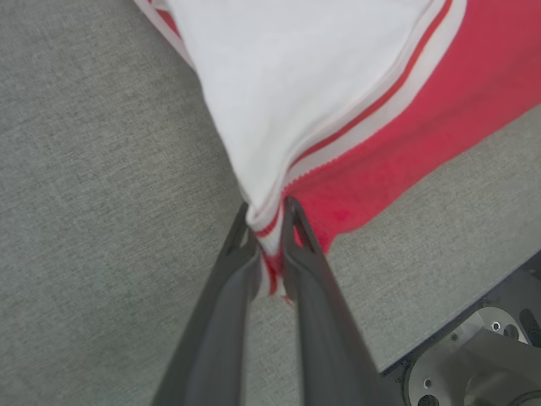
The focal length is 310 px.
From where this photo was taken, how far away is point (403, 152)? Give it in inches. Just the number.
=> 5.9
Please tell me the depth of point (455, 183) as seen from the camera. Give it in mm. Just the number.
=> 166
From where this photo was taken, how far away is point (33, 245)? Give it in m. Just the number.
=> 0.121
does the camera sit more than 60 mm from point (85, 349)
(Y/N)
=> Y
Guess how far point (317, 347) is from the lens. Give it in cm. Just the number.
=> 6.3
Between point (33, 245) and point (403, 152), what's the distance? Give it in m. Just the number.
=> 0.167
